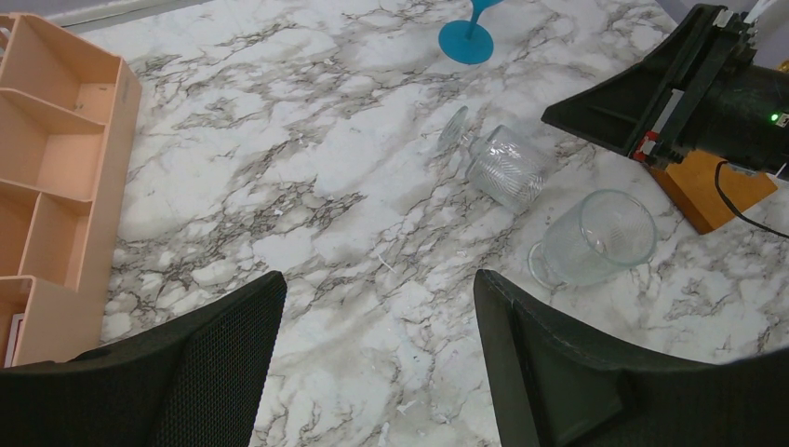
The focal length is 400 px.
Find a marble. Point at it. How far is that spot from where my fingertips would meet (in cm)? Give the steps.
Where the fingertips would meet: at (378, 279), depth ~ 14.9 cm
Marble: at (294, 179), depth ~ 42.7 cm
Ahead = object depth - fingertip depth = 42.7 - 14.9 = 27.8 cm
Right of the fingertips ~ -10.3 cm
Down from the fingertips ~ -7.1 cm
Distance = sqrt(ahead**2 + right**2 + down**2) = sqrt(27.8**2 + (-10.3)**2 + (-7.1)**2) = 30.5 cm
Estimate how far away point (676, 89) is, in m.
0.258
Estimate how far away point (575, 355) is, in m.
0.072
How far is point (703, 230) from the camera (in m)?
0.460
